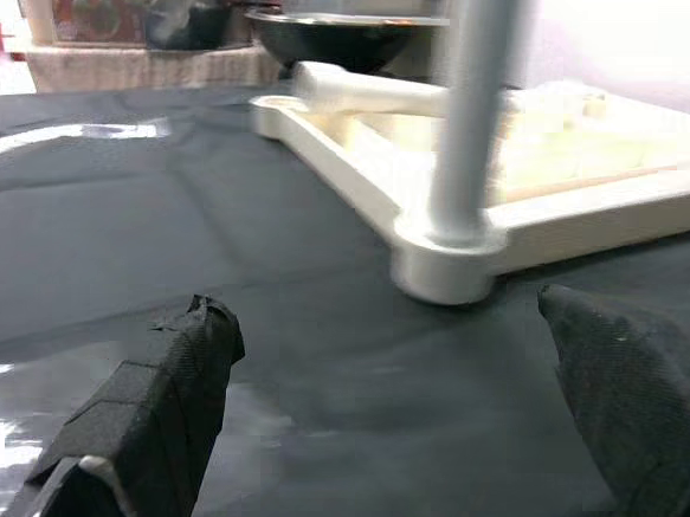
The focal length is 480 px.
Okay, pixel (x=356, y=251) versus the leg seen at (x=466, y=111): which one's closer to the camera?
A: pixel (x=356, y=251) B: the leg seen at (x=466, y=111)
B
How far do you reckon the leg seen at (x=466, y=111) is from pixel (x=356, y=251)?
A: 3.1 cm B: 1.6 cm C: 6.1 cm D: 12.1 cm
D
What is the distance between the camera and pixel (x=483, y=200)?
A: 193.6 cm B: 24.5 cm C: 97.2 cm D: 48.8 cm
B
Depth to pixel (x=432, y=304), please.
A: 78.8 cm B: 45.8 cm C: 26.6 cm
C
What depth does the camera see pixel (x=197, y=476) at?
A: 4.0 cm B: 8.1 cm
B
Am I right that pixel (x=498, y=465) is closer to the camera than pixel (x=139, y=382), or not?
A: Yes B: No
B
